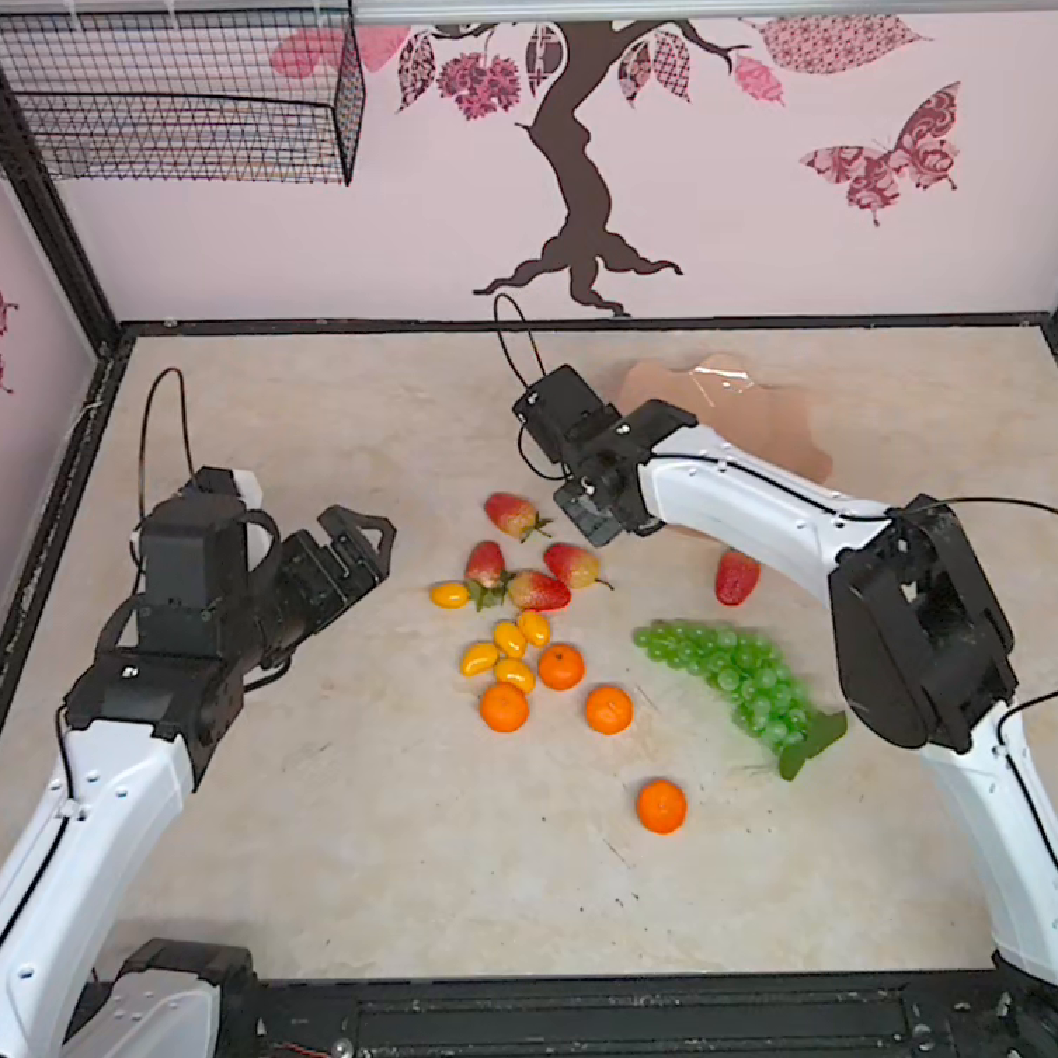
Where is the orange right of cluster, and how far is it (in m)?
(609, 710), 0.897 m
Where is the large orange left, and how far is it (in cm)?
(503, 706), 90.4 cm
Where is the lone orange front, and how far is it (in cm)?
(661, 804), 84.3 cm
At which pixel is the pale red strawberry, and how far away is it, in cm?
(535, 590), 97.9 cm
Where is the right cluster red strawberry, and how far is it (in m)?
(578, 568), 0.989 m
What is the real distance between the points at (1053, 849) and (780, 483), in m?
0.28
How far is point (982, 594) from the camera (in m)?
0.61
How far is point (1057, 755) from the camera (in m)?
0.90
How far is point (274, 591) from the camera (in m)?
0.71
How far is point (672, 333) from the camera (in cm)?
123.3
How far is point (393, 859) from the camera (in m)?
0.85
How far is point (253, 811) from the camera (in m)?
0.88
